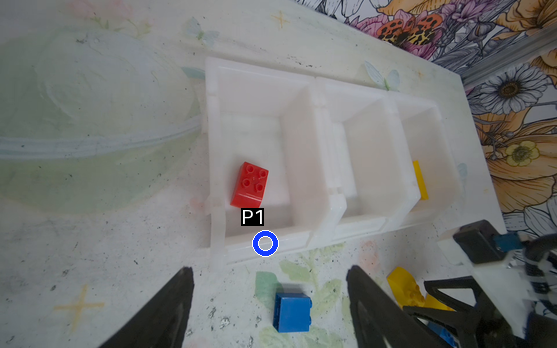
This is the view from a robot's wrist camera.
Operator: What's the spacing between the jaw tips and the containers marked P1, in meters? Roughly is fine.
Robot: 0.10
